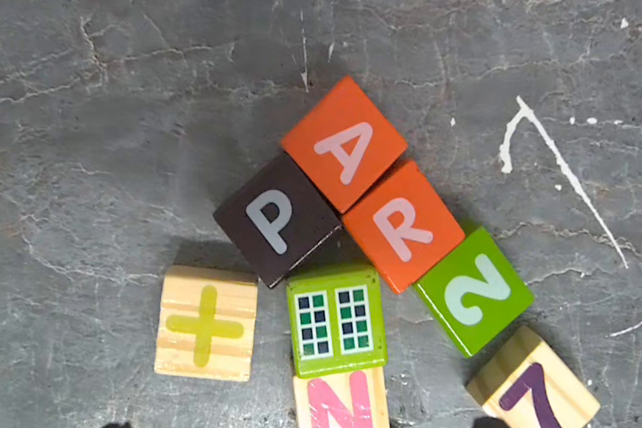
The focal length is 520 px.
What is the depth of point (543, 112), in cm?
18.4
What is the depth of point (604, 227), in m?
0.186
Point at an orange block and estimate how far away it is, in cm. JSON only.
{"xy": [404, 227], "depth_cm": 16.6}
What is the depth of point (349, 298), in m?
0.161
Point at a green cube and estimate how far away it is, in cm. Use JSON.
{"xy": [476, 294], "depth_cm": 16.7}
